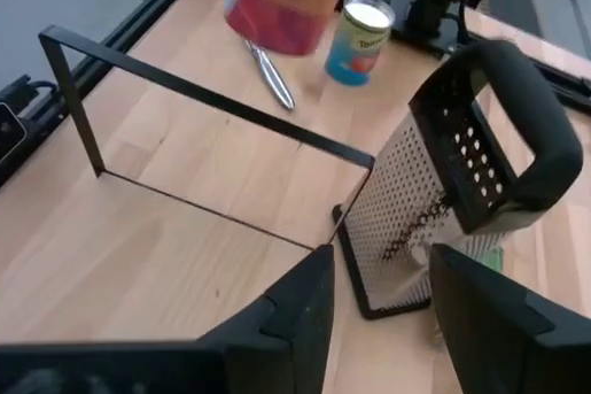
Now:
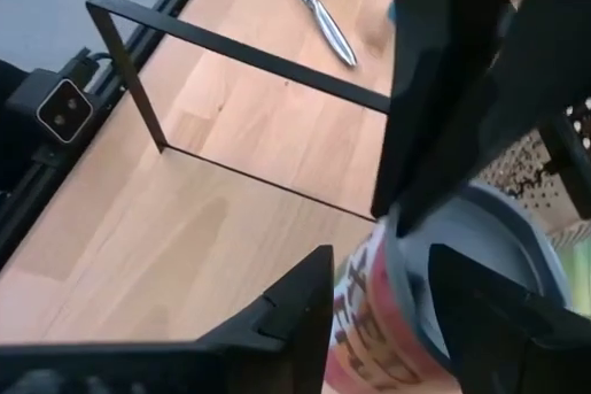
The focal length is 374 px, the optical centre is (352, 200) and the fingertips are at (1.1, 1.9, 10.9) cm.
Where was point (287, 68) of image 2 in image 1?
[230, 105]
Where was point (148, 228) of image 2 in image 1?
[78, 247]
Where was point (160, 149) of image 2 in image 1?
[97, 174]
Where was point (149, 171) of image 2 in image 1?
[84, 193]
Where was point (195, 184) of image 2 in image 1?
[131, 207]
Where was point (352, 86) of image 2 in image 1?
[291, 125]
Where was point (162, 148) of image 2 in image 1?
[99, 173]
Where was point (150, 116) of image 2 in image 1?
[91, 141]
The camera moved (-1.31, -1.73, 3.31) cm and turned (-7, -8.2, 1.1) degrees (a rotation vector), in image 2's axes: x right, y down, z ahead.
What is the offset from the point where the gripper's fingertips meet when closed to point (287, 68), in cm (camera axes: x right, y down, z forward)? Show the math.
Same point in image 1: (230, 105)
Lens distortion: small
Corrected for the turn = (230, 105) rotated by (7, 8.2, -1.1) degrees = (281, 61)
Shift in y = 61 - 68 = -7 px, too small to triangulate
Depth by eye ~ 18.3 cm
Right of the camera = (x - centre x) * depth / focal length = (287 - 352) * 18.3 / 374 = -3.2 cm
Down from the camera = (y - centre y) * depth / focal length = (68 - 200) * 18.3 / 374 = -6.5 cm
From the fingertips = (right, down, depth) - fingertips = (-3.2, -6.5, 18.3) - (1.1, 1.9, 10.9) = (-4.3, -8.4, 7.4) cm
Between the fingers? no
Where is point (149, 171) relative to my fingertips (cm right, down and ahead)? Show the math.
Same point in image 1: (84, 193)
Lens distortion: small
Corrected for the turn = (84, 193) rotated by (7, 8.2, -1.1) degrees = (156, 154)
Shift in y = 154 - 171 = -17 px
Pixels from centre = 154 - 200 = -46 px
Depth = (focal length * move down - pixels from centre * move ahead) / shift = (374 * (-1.73) - (-46) * 3.31) / (-17) = (-647.02 - (-152.26)) / (-17) = -494.76 / (-17) = 29.1 cm
Right of the camera = (x - centre x) * depth / focal length = (149 - 352) * 29.1 / 374 = -15.8 cm
Down from the camera = (y - centre y) * depth / focal length = (171 - 200) * 29.1 / 374 = -2.3 cm
From the fingertips = (right, down, depth) - fingertips = (-15.8, -2.3, 29.1) - (1.1, 1.9, 10.9) = (-16.9, -4.2, 18.2) cm
Between the fingers? no
